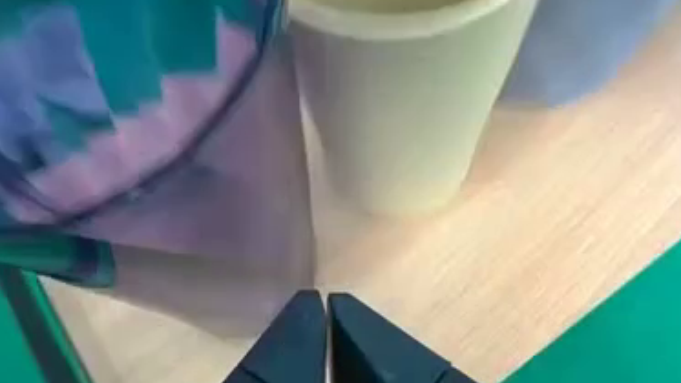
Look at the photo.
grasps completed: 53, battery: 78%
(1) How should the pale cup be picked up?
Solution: Gently, by its sides or rim
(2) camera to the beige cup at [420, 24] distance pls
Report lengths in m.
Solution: 0.137 m.
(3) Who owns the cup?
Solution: Can't tell from the photo
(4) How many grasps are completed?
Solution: 53 grasps have been completed.
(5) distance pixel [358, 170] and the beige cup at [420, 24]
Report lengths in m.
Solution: About 0.088 m.
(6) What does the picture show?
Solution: A dark gripper points at a light wooden surface holding a pale cup, a bluish object and a pinkish see-through container, with green around the edges.
